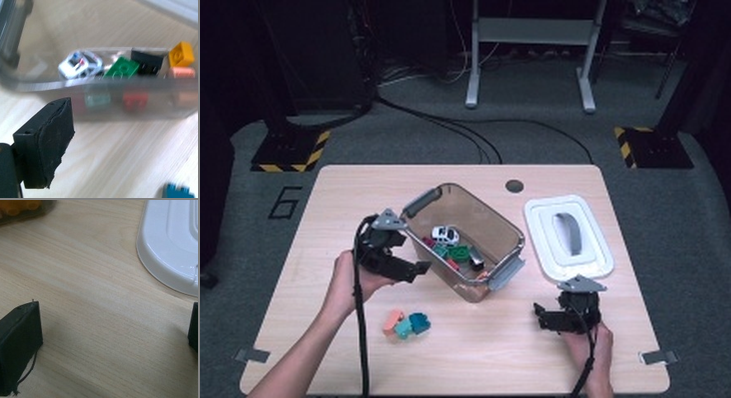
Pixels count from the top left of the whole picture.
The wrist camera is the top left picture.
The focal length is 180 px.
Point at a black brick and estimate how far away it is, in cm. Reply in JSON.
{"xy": [149, 61], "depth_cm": 25.5}
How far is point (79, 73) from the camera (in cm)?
23.6
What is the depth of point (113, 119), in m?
0.245
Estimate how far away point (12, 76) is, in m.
0.128
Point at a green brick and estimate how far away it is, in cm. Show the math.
Pixel: (125, 68)
Opposite edges: (111, 66), (138, 66)
Size in the image = 138 - 111 = 27 px
Real size ≈ 3.9 cm
Distance = focal length × real size / size in the image = 180 × 3.9 / 27 = 26.0 cm
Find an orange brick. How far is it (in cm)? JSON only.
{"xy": [181, 53], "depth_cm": 26.9}
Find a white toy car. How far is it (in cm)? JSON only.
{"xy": [78, 64], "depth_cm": 23.8}
